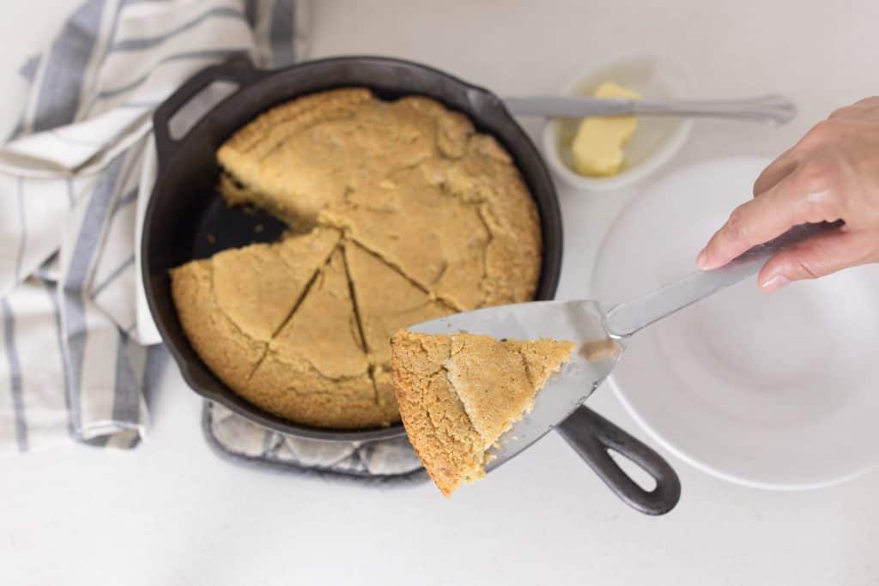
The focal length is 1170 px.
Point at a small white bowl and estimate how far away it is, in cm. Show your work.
Location: (647, 133)
Opposite edges: (559, 177), (686, 68)
Size in pixels = sqrt((686 - 559)**2 + (177 - 68)**2) = 167 px
Real size ~ 11.3 cm
Depth = focal length * real size / size in pixels = 1170 * 11.3 / 167 = 79.2 cm
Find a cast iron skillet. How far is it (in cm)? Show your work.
Location: (221, 228)
Opposite edges: (154, 118), (678, 483)
Size in pixels = sqrt((678 - 154)**2 + (483 - 118)**2) = 639 px
Real size ~ 41.2 cm
Depth = focal length * real size / size in pixels = 1170 * 41.2 / 639 = 75.4 cm
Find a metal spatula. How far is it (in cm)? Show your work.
Location: (599, 363)
Opposite edges: (487, 468), (839, 222)
Size in pixels = sqrt((839 - 487)**2 + (468 - 222)**2) = 429 px
Real size ~ 23.4 cm
Depth = focal length * real size / size in pixels = 1170 * 23.4 / 429 = 63.8 cm
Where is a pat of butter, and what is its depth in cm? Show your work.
Location: (604, 136)
Opposite edges: (589, 175), (622, 87)
Size in pixels = sqrt((622 - 589)**2 + (175 - 87)**2) = 94 px
Real size ~ 6.1 cm
Depth = focal length * real size / size in pixels = 1170 * 6.1 / 94 = 75.9 cm
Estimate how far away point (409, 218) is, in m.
0.746
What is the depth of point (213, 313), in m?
0.736
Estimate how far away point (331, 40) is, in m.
0.852
